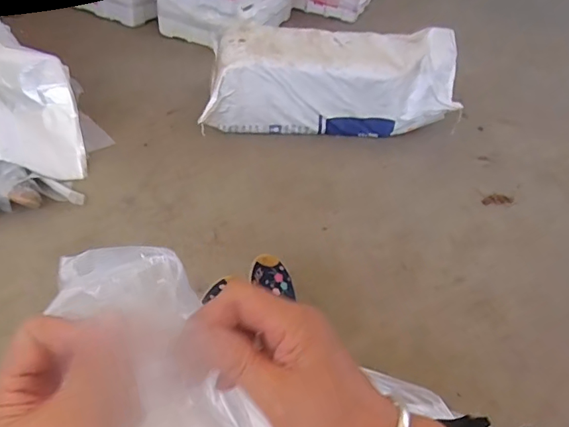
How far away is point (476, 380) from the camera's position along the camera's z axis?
3.578 ft

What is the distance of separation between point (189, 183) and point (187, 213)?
13.9 cm

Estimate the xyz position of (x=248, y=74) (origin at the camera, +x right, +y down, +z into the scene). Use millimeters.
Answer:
(-114, -432, 1550)

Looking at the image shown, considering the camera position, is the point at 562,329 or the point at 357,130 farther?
the point at 357,130

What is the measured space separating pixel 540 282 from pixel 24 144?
1.383 m

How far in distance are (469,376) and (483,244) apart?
0.398m

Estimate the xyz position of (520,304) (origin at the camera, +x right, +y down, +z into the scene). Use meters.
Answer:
(0.573, 0.221, 1.206)

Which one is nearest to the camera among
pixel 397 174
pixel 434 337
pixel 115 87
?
pixel 434 337

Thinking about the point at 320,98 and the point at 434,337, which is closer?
the point at 434,337

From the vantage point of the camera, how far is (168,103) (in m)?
1.826

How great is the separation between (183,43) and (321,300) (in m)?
1.555

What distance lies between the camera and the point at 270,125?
5.455 ft

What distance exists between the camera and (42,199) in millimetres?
1267

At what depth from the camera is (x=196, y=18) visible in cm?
212.7

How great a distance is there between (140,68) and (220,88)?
643mm

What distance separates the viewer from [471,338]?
1.116m

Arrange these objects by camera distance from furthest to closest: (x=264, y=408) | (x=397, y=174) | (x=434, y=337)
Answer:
(x=397, y=174) > (x=434, y=337) > (x=264, y=408)

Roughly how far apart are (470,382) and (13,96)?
1367 mm

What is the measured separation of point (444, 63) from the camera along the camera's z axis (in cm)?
161.9

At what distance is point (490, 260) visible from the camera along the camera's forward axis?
4.308 ft

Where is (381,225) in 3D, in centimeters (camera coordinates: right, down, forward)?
(25.4, 3.0, 129.8)

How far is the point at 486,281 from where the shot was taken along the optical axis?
125.5 centimetres

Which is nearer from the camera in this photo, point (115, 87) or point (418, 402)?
point (418, 402)
